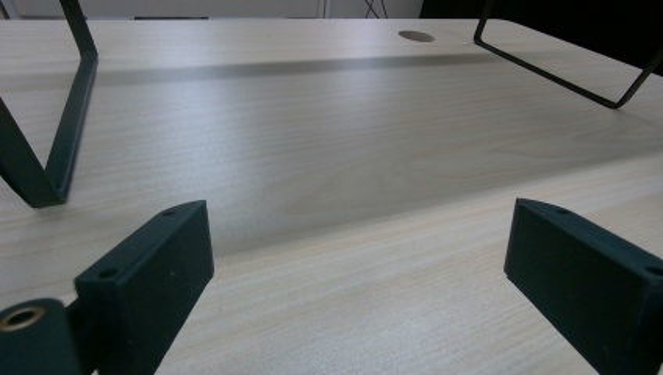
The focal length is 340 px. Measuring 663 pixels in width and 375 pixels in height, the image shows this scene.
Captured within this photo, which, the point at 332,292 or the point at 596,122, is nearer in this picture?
the point at 332,292

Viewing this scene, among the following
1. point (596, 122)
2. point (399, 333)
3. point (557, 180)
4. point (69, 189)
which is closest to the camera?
point (399, 333)

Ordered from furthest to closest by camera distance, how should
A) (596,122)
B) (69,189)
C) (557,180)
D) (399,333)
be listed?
(596,122)
(557,180)
(69,189)
(399,333)

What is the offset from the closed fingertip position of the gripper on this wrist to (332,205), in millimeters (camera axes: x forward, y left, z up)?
(119, 9, -5)

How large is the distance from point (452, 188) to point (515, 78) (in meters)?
0.32

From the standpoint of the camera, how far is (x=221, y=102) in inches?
12.93

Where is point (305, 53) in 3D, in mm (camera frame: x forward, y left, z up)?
(457, 35, 181)

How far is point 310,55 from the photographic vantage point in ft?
1.49

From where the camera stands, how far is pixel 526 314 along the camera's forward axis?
185 mm

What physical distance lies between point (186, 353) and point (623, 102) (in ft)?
1.83

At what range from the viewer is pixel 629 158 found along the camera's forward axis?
330 millimetres

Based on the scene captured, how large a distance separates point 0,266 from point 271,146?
0.18 meters

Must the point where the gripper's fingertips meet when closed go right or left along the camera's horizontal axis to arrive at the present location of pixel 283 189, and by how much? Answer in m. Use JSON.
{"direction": "left", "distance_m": 0.043}

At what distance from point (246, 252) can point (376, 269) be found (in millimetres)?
75

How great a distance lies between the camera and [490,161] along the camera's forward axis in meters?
0.30

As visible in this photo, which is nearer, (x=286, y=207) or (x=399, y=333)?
(x=399, y=333)

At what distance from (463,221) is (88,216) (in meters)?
0.24

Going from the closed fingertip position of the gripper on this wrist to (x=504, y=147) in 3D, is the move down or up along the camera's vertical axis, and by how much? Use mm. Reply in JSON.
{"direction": "up", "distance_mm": 45}

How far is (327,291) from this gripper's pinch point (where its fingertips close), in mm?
84

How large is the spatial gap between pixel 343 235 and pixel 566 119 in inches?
13.24

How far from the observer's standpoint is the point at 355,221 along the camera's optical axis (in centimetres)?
22.4

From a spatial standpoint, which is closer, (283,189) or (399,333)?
(399,333)

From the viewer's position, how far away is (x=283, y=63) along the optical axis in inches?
16.71

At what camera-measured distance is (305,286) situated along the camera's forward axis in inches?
7.20

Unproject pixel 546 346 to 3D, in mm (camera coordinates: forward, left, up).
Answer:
(173, -110, -81)

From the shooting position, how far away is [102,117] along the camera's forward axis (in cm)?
28.6

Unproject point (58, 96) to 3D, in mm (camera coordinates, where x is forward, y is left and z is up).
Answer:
(309, 251, 84)
